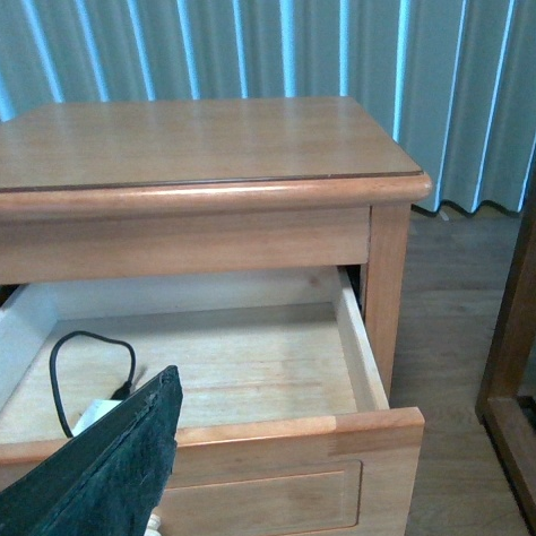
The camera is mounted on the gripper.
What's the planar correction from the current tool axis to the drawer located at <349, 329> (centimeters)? Right: 1.9cm / down: 18.8cm
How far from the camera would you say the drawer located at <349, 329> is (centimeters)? Approx. 42.8cm
